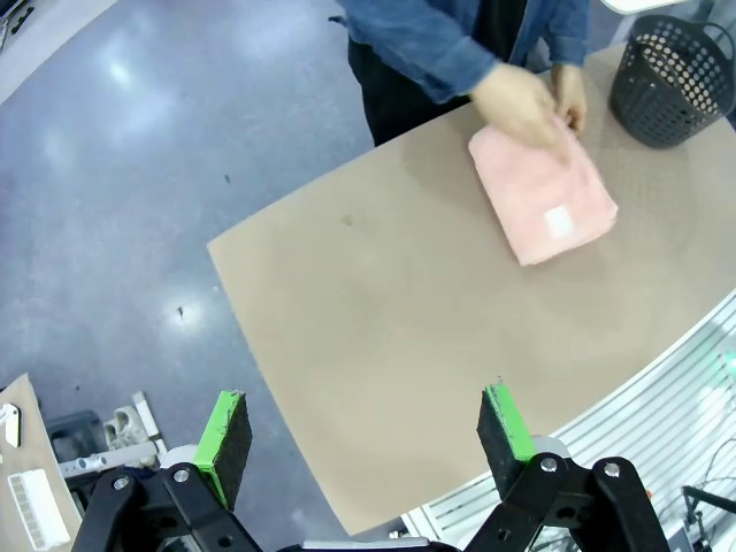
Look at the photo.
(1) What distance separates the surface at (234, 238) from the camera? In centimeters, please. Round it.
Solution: The surface at (234, 238) sits about 76 cm away.
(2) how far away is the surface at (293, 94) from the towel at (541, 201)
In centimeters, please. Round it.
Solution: 154 cm
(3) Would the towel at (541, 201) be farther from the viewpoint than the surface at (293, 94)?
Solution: nope
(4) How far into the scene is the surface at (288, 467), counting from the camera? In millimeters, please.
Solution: 1531 mm or so.
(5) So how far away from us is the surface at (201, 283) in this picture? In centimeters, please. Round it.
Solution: Around 170 cm.
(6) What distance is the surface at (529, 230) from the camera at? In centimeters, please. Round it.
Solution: 63 cm.
